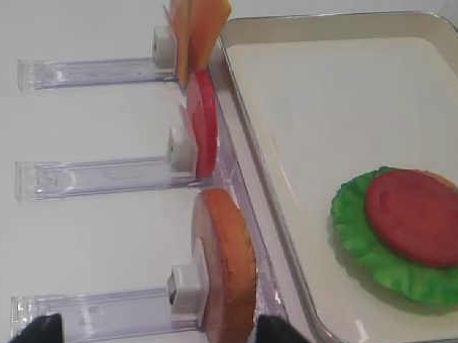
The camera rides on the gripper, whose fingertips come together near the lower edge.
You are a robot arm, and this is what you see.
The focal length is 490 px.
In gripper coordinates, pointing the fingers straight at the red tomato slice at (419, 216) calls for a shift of 191mm right and 59mm down.
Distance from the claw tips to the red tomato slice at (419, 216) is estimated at 307mm.
